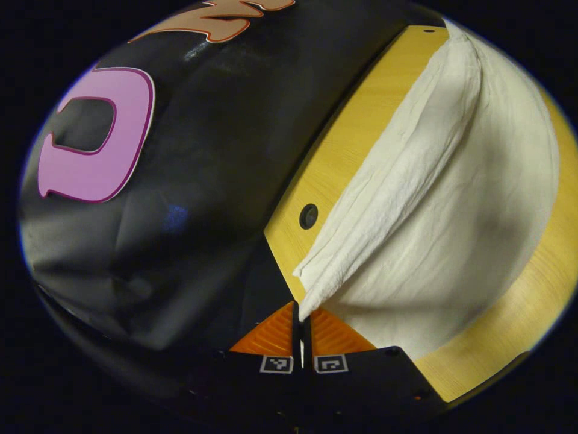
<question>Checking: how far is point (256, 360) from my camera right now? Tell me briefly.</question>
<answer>From the lens, point (256, 360) is about 5.9 cm away.</answer>
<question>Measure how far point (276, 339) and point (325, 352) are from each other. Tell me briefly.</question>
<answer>The straight-line distance between point (276, 339) and point (325, 352) is 2.9 cm.</answer>
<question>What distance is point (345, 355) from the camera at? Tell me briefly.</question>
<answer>Point (345, 355) appears at a camera distance of 5.9 cm.</answer>
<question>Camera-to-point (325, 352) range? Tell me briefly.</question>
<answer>The distance between the lens and point (325, 352) is 7.1 cm.</answer>
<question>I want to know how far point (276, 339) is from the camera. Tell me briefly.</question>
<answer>From the lens, point (276, 339) is about 8.6 cm away.</answer>
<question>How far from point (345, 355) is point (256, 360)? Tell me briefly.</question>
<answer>The distance from point (256, 360) to point (345, 355) is 3.8 cm.</answer>
